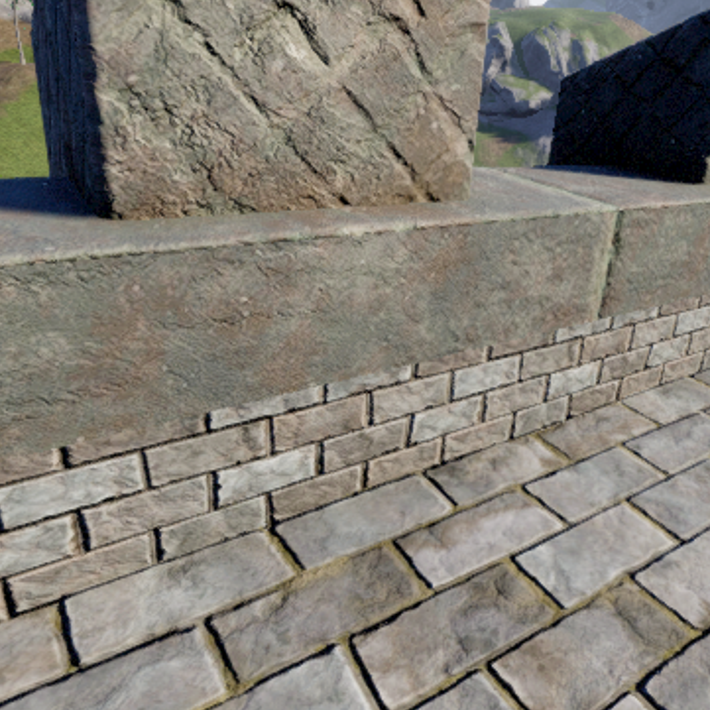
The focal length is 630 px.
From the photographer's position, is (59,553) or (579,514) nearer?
(59,553)

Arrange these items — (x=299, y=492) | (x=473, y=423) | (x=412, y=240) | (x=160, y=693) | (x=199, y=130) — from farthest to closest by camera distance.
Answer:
(x=473, y=423)
(x=299, y=492)
(x=412, y=240)
(x=199, y=130)
(x=160, y=693)

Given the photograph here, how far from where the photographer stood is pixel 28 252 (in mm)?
1660

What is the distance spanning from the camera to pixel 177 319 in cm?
185

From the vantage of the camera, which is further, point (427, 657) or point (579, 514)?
point (579, 514)

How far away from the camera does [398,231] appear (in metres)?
2.07

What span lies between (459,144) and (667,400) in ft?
6.00

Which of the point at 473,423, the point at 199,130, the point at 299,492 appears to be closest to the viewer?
the point at 199,130

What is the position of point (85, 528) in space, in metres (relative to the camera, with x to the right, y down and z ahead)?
(-0.75, 0.49, 2.01)

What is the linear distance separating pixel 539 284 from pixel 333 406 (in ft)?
3.23

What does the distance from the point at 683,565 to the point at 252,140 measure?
2060 millimetres

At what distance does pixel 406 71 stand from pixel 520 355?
1.23 metres

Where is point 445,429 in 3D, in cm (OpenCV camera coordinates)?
(39, 30, 260)

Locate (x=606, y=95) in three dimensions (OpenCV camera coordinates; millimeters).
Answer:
(1585, -1634, 3658)

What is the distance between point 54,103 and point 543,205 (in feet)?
6.10

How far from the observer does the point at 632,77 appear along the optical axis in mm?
3472

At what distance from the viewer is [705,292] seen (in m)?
3.16

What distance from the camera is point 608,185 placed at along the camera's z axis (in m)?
3.02

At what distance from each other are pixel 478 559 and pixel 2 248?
1677mm

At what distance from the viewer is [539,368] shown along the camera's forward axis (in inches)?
108

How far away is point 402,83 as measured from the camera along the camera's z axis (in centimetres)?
215

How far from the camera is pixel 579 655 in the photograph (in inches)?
72.6

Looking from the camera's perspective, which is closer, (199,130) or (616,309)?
(199,130)
